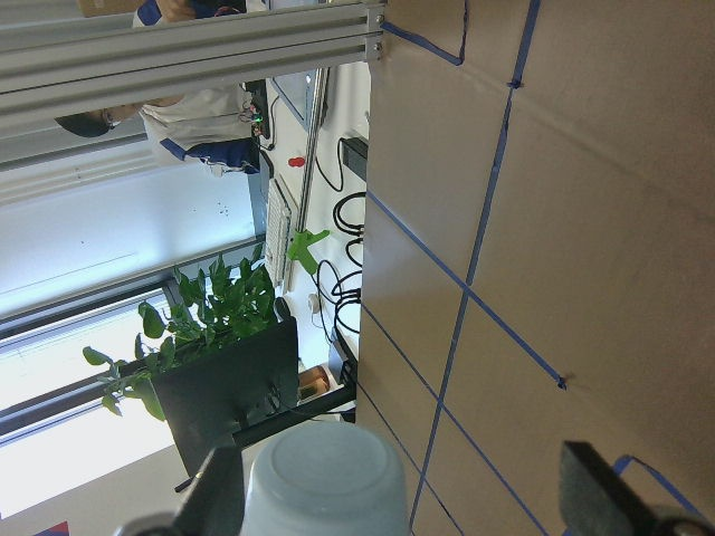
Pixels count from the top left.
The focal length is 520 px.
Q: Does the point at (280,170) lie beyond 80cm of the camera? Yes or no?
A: Yes
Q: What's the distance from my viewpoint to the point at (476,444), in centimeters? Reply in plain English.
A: Maybe 73.4cm.
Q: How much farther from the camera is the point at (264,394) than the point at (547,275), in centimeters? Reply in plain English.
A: The point at (264,394) sits 72.3cm further back.
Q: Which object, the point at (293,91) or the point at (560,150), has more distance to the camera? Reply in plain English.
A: The point at (293,91) is the farther one.
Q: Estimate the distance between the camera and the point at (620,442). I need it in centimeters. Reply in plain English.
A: 48.8cm, roughly.
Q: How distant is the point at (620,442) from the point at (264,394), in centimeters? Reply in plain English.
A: Close to 88.2cm.
